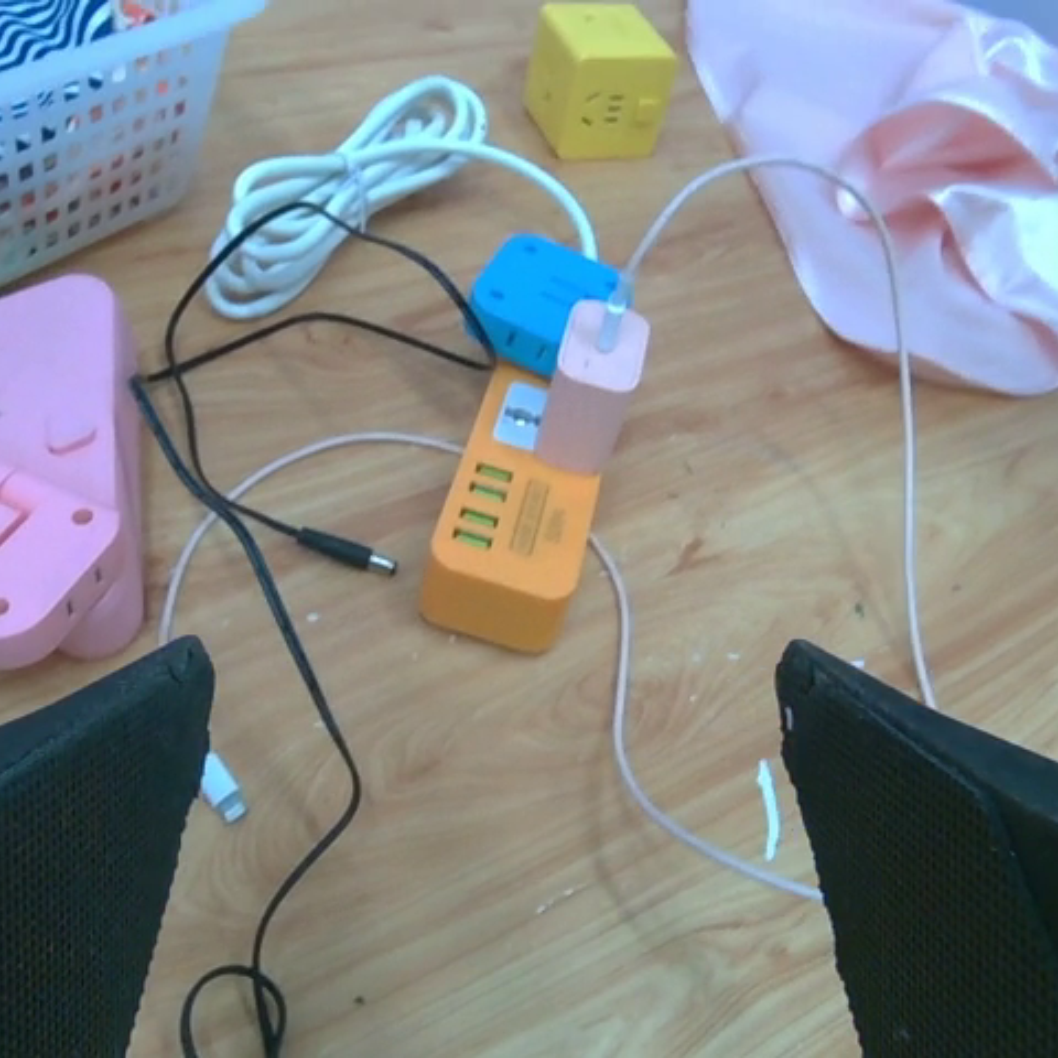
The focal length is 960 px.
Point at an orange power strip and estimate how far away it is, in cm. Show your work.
Location: (512, 530)
Edge pixels: (450, 488), (586, 533)
Size in pixels = √((586 - 450)² + (533 - 488)²) = 143 px
Physical size ≈ 4.8 cm
Depth = focal length · physical size / size in pixels = 960 · 4.8 / 143 = 32.2 cm
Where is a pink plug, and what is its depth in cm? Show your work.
Location: (596, 373)
Edge pixels: (573, 469), (613, 309)
Size in pixels = √((613 - 573)² + (469 - 309)²) = 165 px
Physical size ≈ 5.6 cm
Depth = focal length · physical size / size in pixels = 960 · 5.6 / 165 = 32.6 cm
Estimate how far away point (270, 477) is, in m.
0.357
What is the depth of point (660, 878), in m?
0.284
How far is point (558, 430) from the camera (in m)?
0.320
